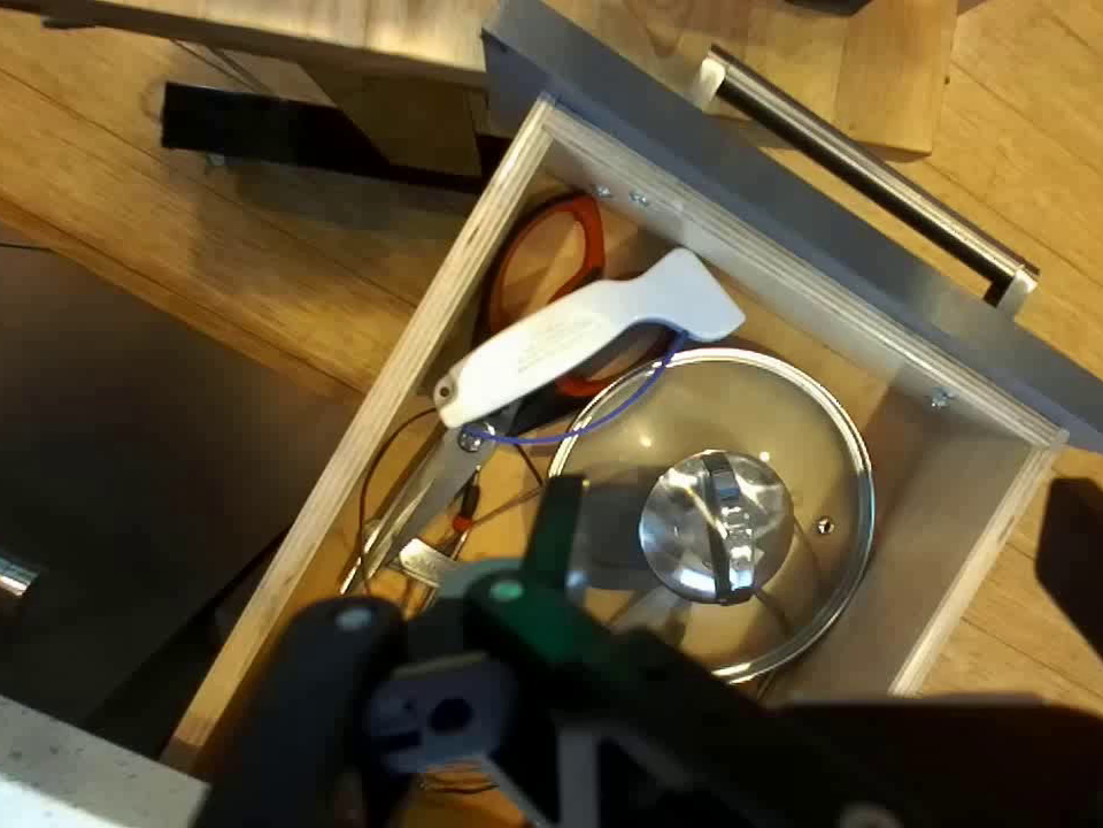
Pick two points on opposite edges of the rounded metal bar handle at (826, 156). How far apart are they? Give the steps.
True size ≈ 16.9 cm
Edges: (699, 67), (1027, 297)
Size in pixels = √((1027 − 699)² + (297 − 67)²) = 401 px
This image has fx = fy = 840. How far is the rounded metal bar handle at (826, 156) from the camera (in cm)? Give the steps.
Distance = focal length × true size ÷ size in pixels = 840 × 16.9 ÷ 401 = 35.4 cm
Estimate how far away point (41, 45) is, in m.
1.034
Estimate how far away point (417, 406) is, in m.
0.399
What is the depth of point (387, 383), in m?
0.321
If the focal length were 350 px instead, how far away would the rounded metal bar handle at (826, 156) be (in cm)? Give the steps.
Distance = focal length × true size ÷ size in pixels = 350 × 16.9 ÷ 401 = 14.8 cm
